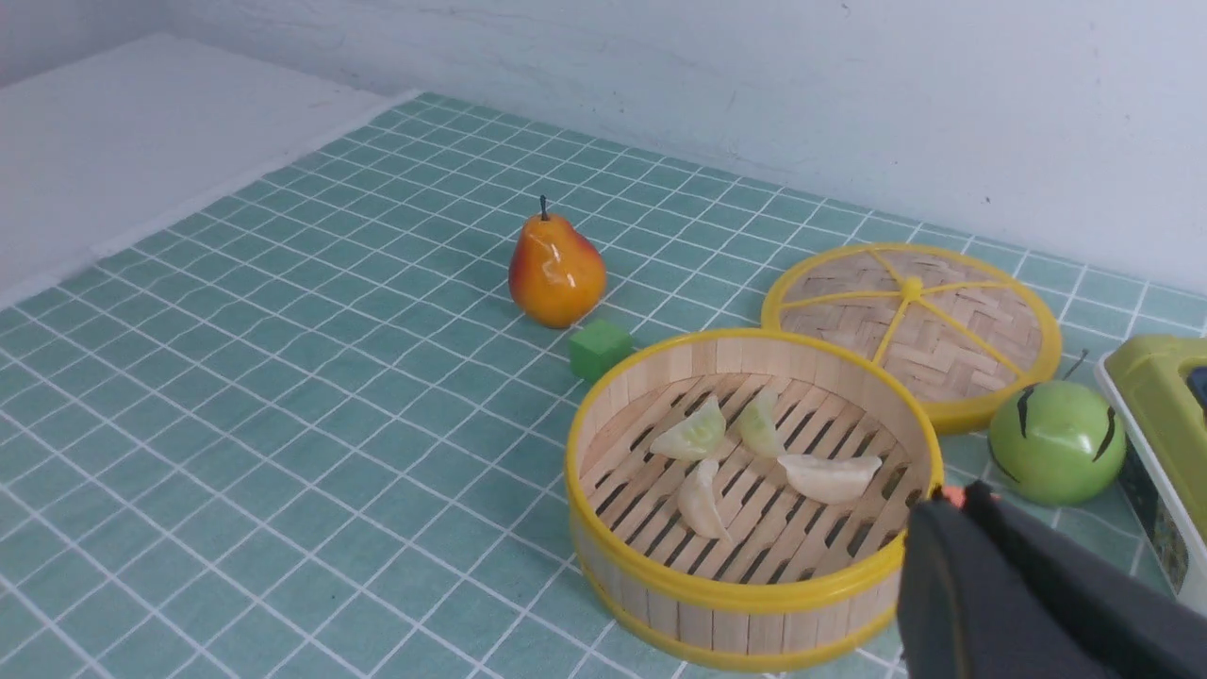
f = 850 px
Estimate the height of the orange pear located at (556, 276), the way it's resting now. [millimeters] 90
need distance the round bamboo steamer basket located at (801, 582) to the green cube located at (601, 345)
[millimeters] 269
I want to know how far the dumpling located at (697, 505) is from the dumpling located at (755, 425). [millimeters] 78
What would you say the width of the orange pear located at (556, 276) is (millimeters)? 81
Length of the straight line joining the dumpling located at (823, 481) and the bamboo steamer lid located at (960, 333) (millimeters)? 203
